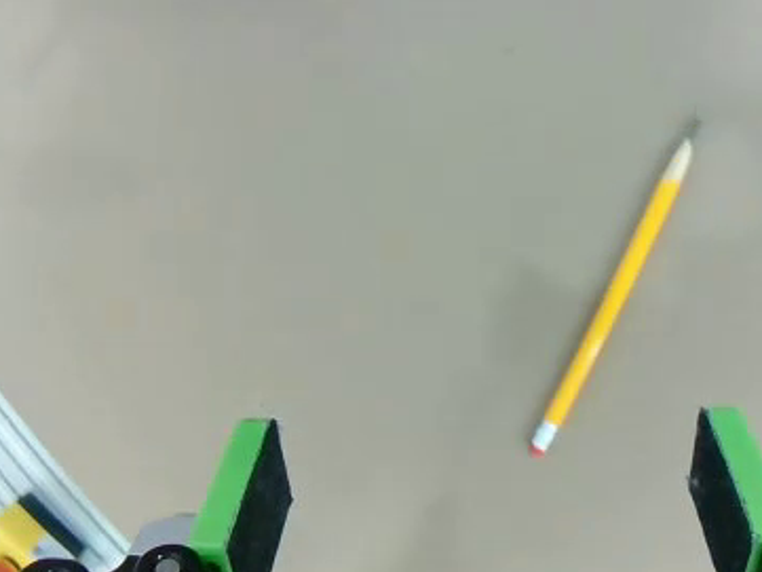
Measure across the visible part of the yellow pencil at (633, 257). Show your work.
Actual size ≈ 15.6 cm
Opposite edges: (536, 456), (695, 132)
Size in the image = √((695 − 536)² + (456 − 132)²) = 361 px
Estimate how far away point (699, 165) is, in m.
0.302
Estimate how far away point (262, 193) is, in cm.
33.1
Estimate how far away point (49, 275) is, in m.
0.357
